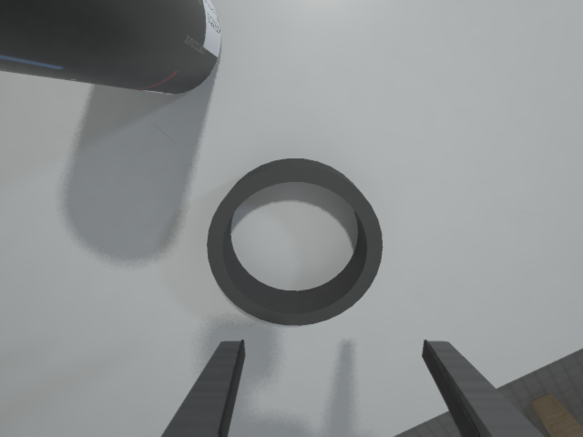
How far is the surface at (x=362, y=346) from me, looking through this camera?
8.4 inches.
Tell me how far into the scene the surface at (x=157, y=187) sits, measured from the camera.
6.9 inches.
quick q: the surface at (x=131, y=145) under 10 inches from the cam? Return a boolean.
True
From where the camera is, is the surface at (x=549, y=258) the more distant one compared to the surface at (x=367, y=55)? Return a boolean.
True
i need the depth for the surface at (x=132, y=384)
8.8 inches.
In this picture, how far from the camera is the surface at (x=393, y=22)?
5.9 inches.
